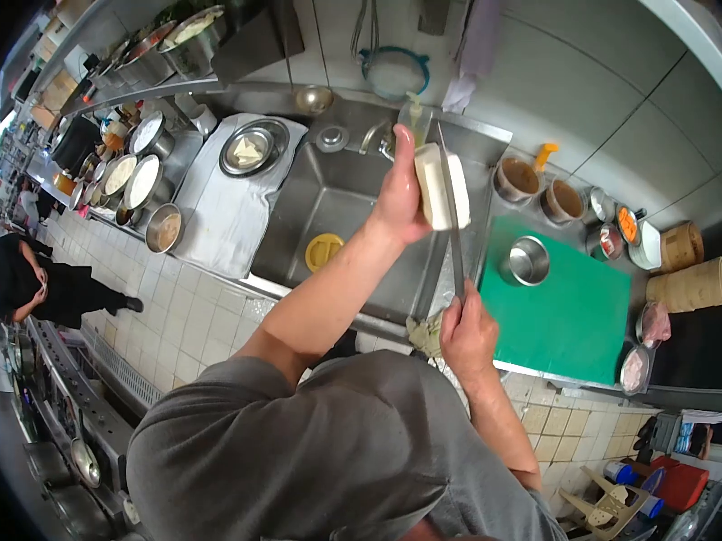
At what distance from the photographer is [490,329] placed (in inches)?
13.51

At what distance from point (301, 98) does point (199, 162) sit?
0.49 meters

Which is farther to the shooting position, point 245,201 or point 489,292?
point 245,201

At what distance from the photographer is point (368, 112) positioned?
818mm

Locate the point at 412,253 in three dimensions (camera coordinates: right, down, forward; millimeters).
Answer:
(197, -64, 1050)

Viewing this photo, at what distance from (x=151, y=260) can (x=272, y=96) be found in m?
2.05

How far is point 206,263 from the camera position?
30.70 inches

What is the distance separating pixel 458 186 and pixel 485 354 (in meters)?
0.24

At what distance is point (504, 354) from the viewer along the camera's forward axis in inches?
24.75

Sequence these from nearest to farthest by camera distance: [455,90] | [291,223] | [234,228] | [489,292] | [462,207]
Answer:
[462,207] < [455,90] < [489,292] < [234,228] < [291,223]

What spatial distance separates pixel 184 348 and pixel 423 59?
88.60 inches

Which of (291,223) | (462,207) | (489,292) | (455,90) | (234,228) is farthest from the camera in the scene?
(291,223)

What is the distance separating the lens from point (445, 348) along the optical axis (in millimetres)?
365

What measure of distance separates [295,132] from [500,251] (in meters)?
0.74

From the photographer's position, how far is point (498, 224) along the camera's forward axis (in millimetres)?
723

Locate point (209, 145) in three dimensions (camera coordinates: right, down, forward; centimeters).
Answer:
(-59.2, -47.5, 87.8)

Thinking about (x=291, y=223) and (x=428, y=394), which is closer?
(x=428, y=394)

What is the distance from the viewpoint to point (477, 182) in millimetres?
782

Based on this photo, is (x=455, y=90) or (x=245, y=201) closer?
(x=455, y=90)

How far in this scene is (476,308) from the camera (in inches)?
13.19

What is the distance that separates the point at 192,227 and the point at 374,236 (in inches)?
30.92

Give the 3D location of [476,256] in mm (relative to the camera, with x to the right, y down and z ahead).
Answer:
(318, -38, 718)

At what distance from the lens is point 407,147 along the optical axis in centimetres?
27.4
